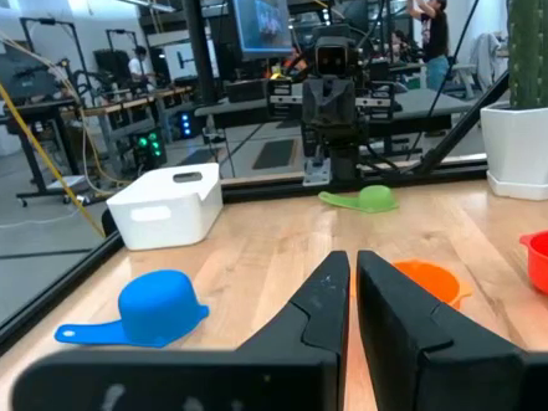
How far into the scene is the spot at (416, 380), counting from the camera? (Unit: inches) 2.3 in
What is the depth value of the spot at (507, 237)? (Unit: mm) 483 mm
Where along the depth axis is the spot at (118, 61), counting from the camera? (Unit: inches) 205.5 in
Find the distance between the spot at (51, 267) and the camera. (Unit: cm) 273.6 cm
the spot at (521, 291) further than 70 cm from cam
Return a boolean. false
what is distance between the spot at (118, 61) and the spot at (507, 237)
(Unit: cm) 554.4 cm
